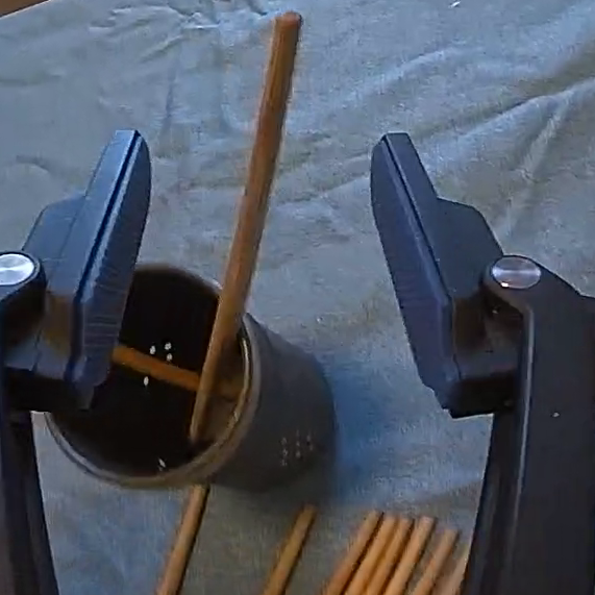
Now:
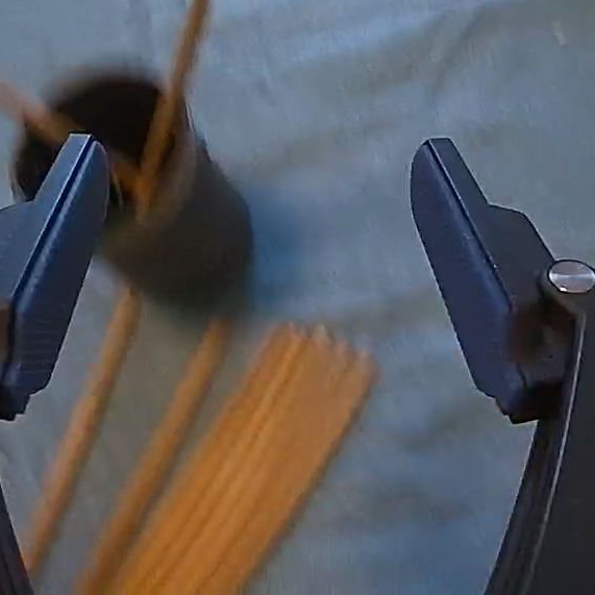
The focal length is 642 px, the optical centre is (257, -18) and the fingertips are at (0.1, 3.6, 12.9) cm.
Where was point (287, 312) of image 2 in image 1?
[379, 498]
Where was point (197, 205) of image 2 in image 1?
[267, 389]
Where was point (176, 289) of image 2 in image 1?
[252, 482]
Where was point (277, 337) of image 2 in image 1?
[370, 526]
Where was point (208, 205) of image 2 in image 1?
[280, 386]
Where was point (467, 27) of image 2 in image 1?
[557, 129]
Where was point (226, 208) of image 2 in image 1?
[301, 385]
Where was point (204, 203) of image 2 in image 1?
[275, 384]
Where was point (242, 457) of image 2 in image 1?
out of view
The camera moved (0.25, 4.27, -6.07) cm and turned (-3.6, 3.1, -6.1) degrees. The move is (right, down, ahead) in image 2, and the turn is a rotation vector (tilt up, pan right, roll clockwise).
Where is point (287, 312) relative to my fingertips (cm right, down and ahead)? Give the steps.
In image 1: (379, 498)
Lens distortion: too large to triangulate
Depth by eye ≈ 27.0 cm
Right of the camera ≈ 1.4 cm
Down from the camera ≈ 15.3 cm
From the fingertips = (right, down, depth) − fingertips = (1.4, 15.3, 27.0) − (0.1, 3.6, 12.9) = (1.3, 11.7, 14.1) cm
Between the fingers? no
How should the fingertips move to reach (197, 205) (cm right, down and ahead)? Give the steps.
In image 1: (267, 389)
Lens distortion: too large to triangulate
Depth by eye ≈ 24.5 cm
Right of the camera ≈ -2.4 cm
Down from the camera ≈ 8.9 cm
From the fingertips = (right, down, depth) − fingertips = (-2.4, 8.9, 24.5) − (0.1, 3.6, 12.9) = (-2.5, 5.3, 11.6) cm
Between the fingers? no
